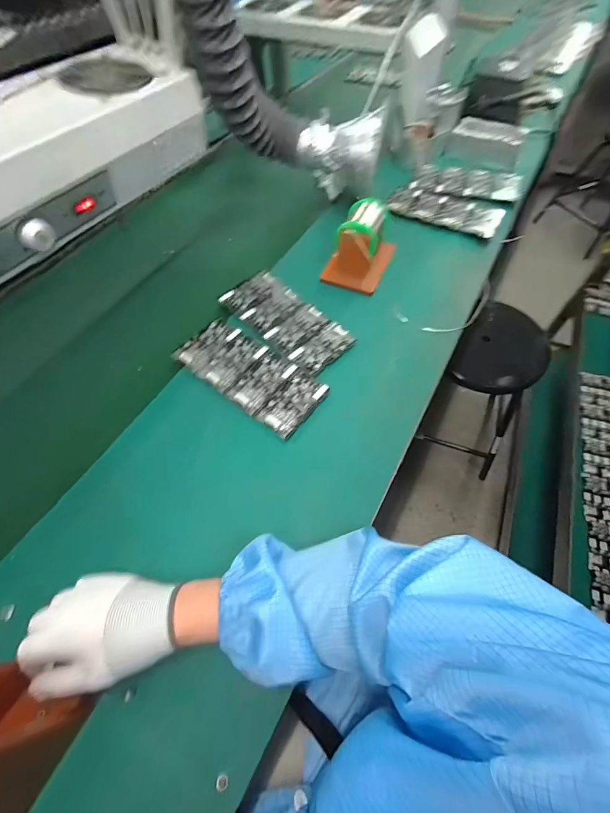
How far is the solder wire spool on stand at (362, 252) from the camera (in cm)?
60.2
